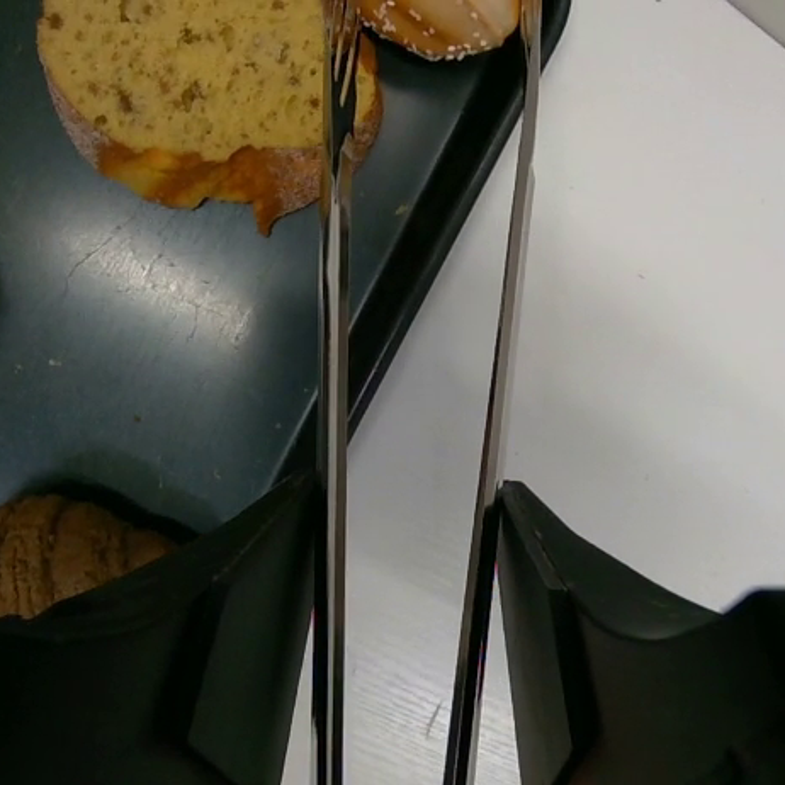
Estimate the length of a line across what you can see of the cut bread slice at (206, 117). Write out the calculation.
Actual size: about 8.2 cm
Endpoints: (58, 117), (321, 117)
Size in pixels = 321 - 58 = 263 px
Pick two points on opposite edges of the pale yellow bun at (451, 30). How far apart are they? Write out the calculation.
Actual size: about 4.6 cm
Endpoints: (376, 30), (513, 30)
Size in pixels = 513 - 376 = 137 px
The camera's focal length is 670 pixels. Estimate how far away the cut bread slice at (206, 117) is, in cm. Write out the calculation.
Depth = focal length * actual size / size in pixels = 670 * 8.2 / 263 = 20.9 cm
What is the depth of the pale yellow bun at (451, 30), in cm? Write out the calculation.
Depth = focal length * actual size / size in pixels = 670 * 4.6 / 137 = 22.5 cm
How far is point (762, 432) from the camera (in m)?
0.296
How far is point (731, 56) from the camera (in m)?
0.260
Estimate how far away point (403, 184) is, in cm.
24.7
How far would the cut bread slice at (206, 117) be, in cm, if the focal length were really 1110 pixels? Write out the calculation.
Depth = focal length * actual size / size in pixels = 1110 * 8.2 / 263 = 34.6 cm
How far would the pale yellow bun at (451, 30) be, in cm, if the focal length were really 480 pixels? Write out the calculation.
Depth = focal length * actual size / size in pixels = 480 * 4.6 / 137 = 16.1 cm
